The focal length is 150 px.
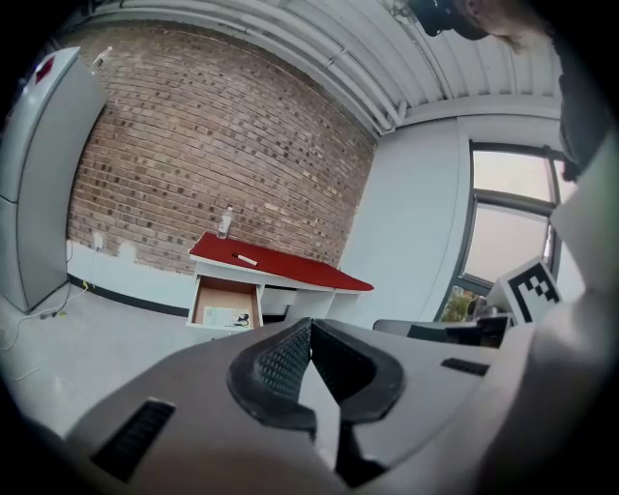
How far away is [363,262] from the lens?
151.8 centimetres

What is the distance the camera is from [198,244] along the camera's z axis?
24.01 inches

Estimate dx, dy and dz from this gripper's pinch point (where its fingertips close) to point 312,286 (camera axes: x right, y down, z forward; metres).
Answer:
(0.020, 0.195, 0.772)

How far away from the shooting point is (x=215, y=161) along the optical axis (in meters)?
0.884

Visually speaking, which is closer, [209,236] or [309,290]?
[209,236]

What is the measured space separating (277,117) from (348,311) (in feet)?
5.975

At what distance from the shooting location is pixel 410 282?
42.74 inches

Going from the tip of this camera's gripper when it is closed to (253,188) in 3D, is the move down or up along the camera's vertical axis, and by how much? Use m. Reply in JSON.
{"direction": "up", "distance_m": 0.523}

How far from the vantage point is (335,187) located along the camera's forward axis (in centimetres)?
149.6

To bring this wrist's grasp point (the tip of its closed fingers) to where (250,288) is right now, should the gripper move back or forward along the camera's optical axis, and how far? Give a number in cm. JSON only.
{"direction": "forward", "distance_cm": 64.5}

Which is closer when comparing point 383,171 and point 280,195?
point 280,195

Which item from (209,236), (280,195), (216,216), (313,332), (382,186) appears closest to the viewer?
(313,332)

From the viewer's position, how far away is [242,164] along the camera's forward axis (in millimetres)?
991

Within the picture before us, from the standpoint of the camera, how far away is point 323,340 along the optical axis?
0.290ft

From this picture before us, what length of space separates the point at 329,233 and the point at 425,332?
5.010ft

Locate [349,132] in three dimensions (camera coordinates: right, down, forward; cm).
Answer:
(48.4, -133.5, 142.8)

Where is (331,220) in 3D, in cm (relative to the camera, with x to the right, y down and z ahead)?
(25.1, -28.1, 157.2)

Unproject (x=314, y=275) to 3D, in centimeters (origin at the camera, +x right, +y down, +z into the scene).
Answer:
(4.2, 18.3, 92.5)

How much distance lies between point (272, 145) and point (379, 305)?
171.5cm

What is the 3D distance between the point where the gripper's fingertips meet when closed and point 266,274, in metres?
0.555

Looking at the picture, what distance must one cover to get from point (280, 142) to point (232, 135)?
1.325 feet

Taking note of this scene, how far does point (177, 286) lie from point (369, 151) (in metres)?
2.542

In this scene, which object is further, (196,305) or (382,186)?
(382,186)

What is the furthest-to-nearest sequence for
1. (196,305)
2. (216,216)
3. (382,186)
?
(382,186)
(216,216)
(196,305)

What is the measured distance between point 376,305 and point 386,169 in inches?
61.19

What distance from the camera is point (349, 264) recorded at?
164.8cm

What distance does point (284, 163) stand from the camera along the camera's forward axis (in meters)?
1.162
